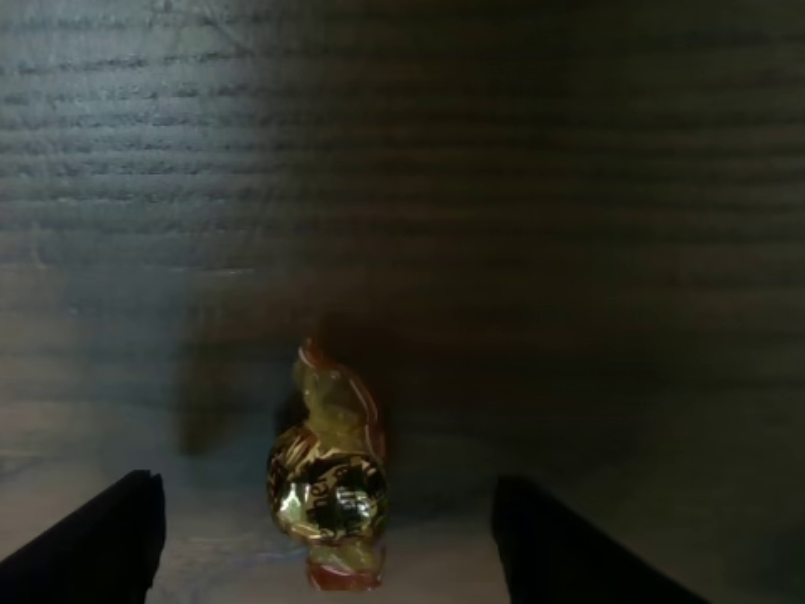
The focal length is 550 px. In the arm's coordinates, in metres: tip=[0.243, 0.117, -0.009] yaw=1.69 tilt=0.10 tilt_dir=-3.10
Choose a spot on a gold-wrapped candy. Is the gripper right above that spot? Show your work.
Gold-wrapped candy: at (329, 475)
Spot straight below the gripper: (337, 475)
Gap right in the image ≈ -0.001 m
Gap up in the image ≈ 0.006 m
Image right, in the arm's axes = (cos(yaw), sin(yaw)) = (cos(1.69), sin(1.69)) = (-0.119, 0.993)
Image up, in the arm's axes = (-sin(yaw), cos(yaw)) = (-0.993, -0.119)
Move = gap right · image right + gap up · image up = -0.001 · (-0.119, 0.993) + 0.006 · (-0.993, -0.119) = (-0.006, -0.002) m
Target = tip + move = (0.243, 0.117) + (-0.006, -0.002) = (0.237, 0.115) m
Length of the move = √((-0.006)² + (-0.002)²) = 0.006 m
Lined up (within 0.02 m)? 0.006 < 0.02, so yes
